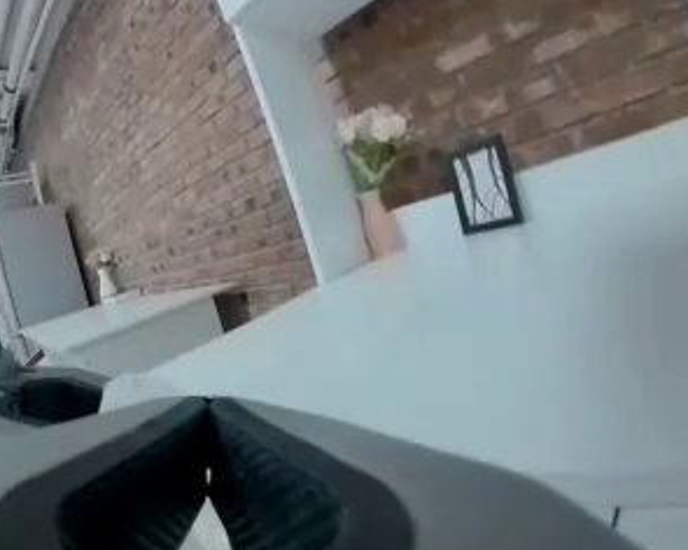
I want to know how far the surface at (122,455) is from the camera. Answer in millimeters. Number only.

69

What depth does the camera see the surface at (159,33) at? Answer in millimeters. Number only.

1019

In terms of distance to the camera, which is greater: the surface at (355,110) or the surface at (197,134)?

surface at (197,134)

